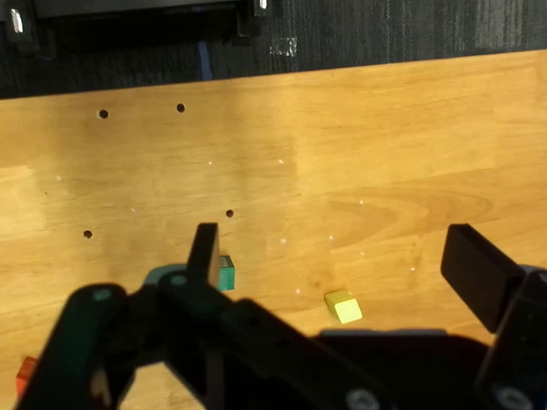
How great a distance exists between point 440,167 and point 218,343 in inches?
20.40

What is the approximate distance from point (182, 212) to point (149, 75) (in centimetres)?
80.6

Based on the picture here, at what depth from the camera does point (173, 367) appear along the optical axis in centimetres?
11.2

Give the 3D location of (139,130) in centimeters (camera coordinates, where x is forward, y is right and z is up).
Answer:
(45.2, -14.6, 8.1)

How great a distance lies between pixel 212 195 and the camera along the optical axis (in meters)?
0.49

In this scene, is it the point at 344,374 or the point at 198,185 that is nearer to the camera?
the point at 344,374

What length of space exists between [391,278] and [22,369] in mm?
464

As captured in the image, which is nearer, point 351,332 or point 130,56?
point 351,332

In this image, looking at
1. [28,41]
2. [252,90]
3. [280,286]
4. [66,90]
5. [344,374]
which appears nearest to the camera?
[344,374]

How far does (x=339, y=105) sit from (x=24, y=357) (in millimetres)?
471

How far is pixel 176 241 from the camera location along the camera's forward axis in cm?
48.6

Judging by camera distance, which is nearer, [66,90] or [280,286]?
[280,286]

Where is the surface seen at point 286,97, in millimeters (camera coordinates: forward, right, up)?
(484, 15, 124)

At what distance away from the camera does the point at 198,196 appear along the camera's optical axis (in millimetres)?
482

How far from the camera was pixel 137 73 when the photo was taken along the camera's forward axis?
1.15 metres

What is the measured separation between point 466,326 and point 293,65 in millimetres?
898

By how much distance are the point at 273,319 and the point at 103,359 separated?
0.120 ft

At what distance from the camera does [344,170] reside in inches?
20.43

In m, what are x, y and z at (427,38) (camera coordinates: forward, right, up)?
(1.337, 0.483, 0.526)

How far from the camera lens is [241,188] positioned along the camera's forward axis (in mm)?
492

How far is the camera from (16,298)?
457 mm

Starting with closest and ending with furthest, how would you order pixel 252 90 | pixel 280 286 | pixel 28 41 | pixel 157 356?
pixel 157 356 < pixel 28 41 < pixel 252 90 < pixel 280 286

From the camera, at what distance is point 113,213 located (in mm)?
464
